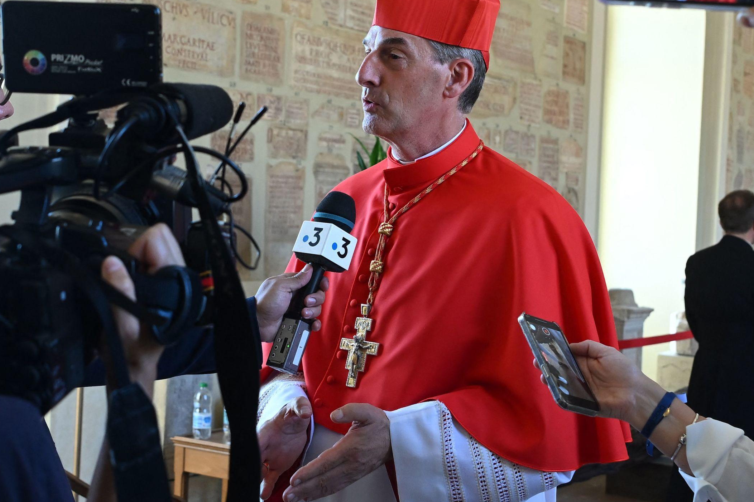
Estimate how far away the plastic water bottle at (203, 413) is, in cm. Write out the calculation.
Edge pixels: (202, 381), (202, 439)
Real size ≈ 24.4 cm
Size in the image = 439 - 381 = 58 px
Focal length ≈ 950 px
Distance from the camera = focal length · real size / size in the image = 950 · 24.4 / 58 = 399.7 cm
